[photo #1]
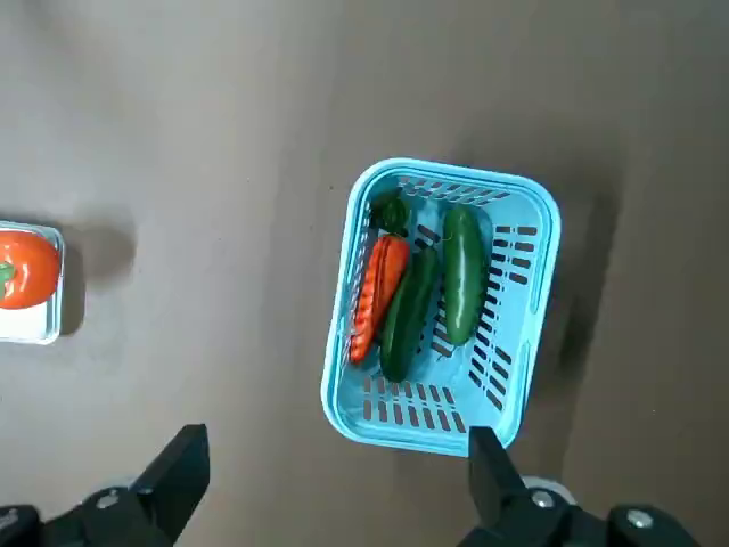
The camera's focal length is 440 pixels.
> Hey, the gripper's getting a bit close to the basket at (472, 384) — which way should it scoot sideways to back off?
left
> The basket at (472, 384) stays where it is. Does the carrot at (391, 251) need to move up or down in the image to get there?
down
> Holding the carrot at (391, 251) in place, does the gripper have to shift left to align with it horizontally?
no
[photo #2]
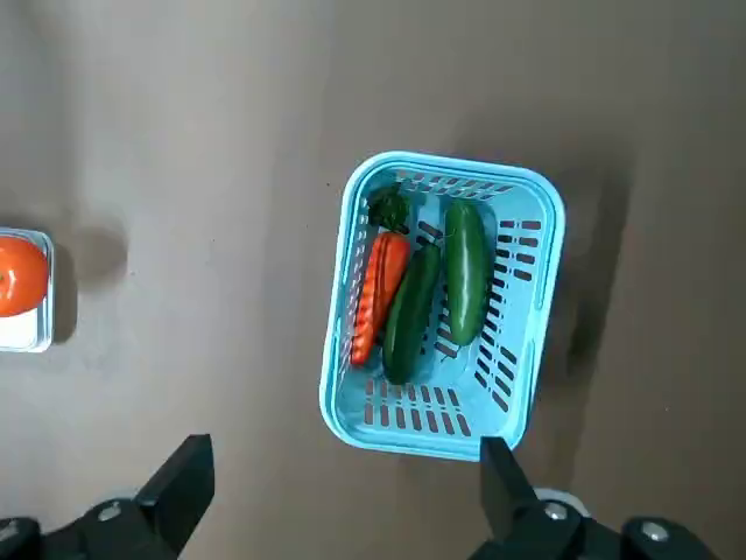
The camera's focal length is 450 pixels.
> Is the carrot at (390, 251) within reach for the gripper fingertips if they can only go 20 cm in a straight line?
no
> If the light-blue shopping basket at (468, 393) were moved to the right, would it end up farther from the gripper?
yes
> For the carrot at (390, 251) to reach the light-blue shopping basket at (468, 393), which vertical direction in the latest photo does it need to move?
down
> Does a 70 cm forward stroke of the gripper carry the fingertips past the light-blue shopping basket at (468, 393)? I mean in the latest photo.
yes
